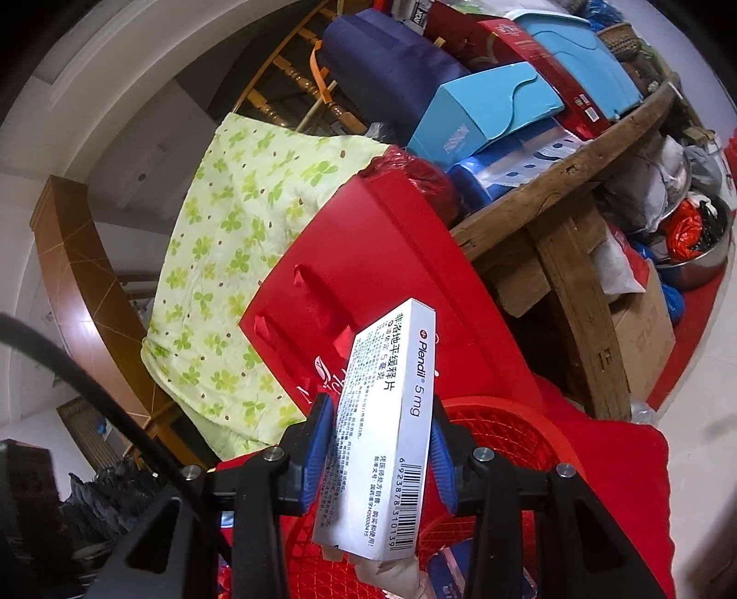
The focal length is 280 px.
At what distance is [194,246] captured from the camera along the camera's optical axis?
3.477 ft

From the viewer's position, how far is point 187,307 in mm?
1082

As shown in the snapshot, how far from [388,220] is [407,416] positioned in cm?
13.7

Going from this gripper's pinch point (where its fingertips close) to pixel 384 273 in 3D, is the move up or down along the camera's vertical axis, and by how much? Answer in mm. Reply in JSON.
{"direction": "up", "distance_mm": 75}

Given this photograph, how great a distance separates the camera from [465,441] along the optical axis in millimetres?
86

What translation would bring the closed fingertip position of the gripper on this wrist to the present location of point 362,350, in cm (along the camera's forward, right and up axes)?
(0.3, -0.6, 2.5)

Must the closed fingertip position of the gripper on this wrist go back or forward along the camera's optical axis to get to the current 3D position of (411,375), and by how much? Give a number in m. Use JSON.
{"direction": "back", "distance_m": 0.028}

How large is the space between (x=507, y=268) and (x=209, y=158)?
139.0 cm

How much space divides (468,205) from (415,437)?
15.66 inches

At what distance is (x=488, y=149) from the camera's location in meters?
0.335

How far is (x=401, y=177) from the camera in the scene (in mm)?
208

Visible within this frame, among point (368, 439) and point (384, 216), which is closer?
point (368, 439)

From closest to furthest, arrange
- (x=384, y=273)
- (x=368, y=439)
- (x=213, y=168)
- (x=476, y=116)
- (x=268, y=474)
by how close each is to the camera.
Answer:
1. (x=268, y=474)
2. (x=368, y=439)
3. (x=384, y=273)
4. (x=476, y=116)
5. (x=213, y=168)

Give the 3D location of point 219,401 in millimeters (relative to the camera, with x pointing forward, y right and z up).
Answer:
(1030, -639, -319)

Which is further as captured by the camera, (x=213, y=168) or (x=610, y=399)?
(x=213, y=168)

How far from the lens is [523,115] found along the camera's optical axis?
0.288 m

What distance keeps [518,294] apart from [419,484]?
34.2 centimetres

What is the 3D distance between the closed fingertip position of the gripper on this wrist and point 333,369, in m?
0.204

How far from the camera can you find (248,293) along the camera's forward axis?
106.6 cm

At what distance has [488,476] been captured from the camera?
0.218 ft

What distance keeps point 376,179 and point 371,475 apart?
188 millimetres

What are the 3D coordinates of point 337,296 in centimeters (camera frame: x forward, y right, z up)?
(24.8, -3.1, 2.4)

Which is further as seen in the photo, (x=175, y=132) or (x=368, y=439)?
(x=175, y=132)

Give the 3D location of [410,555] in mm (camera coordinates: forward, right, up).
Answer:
(71, 12, -77)

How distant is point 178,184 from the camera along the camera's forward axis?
7.795 ft

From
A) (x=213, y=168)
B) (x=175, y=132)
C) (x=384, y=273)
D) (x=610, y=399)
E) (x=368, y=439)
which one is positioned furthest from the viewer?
(x=175, y=132)

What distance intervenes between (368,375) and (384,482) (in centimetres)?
4.6
